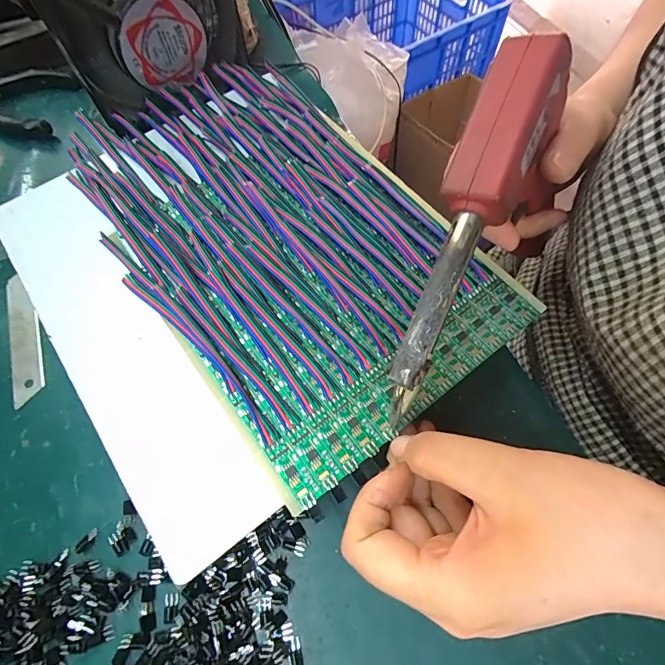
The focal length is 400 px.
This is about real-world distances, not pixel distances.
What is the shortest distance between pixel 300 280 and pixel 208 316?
54 millimetres

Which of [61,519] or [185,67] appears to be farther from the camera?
[185,67]

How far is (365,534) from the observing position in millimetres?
149

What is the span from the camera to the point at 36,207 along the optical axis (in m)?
0.251

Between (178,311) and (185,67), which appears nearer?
(178,311)

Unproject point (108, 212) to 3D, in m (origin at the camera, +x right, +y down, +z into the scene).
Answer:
(-0.137, -0.073, 0.242)

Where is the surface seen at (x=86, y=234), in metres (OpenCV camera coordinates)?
(-0.149, -0.060, 0.240)

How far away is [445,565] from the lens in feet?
0.435

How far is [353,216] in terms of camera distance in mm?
238

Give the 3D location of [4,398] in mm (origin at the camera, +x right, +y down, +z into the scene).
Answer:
(-194, 39, 235)

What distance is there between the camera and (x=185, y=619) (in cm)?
18.5

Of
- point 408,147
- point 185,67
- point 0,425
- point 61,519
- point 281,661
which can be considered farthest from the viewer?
point 408,147

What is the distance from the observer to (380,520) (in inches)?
6.09

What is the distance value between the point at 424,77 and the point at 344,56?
0.578 m

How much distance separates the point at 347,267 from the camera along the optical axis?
22.6 cm

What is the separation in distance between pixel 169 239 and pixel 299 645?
0.218m

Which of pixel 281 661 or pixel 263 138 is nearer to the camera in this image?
pixel 281 661

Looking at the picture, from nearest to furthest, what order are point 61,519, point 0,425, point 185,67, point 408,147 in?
point 61,519 < point 0,425 < point 185,67 < point 408,147

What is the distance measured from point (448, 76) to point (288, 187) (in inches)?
42.38

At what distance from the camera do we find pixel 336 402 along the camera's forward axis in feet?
0.638

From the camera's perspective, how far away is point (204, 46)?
0.951ft

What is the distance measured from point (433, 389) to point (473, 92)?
119.3 cm

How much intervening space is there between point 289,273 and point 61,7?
20.8cm
